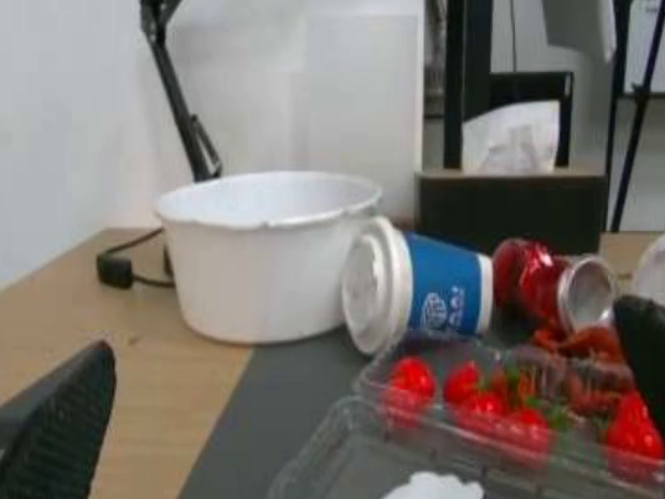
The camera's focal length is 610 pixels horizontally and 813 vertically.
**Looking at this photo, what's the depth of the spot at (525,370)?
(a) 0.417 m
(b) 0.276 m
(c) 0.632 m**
(a)

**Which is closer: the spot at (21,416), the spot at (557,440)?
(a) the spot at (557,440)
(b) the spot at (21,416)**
(b)

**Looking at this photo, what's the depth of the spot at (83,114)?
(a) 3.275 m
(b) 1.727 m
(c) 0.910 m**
(c)

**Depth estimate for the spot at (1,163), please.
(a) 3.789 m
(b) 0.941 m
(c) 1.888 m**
(b)

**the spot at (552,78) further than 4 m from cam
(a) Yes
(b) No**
(b)

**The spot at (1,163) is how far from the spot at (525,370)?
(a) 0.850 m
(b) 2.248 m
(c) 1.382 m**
(a)

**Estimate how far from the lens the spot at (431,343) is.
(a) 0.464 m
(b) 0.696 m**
(a)

